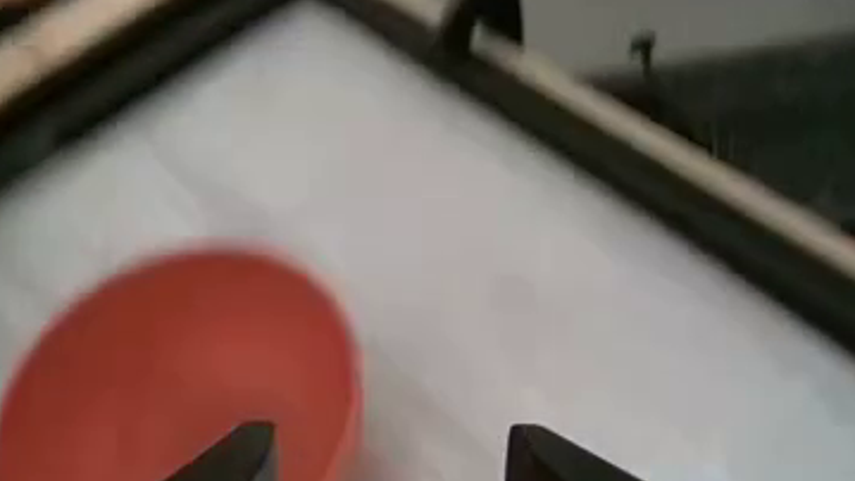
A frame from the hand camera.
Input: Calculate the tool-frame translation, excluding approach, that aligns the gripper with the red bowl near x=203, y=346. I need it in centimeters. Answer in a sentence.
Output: Aligning the claw with the red bowl near x=203, y=346 in the tool frame takes 6.6cm to the left and 8.4cm down.
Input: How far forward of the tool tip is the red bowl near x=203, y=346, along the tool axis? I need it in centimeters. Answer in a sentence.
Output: Counting only the direction the gripper points, the red bowl near x=203, y=346 is ahead of the jaw tips by 25.1cm.
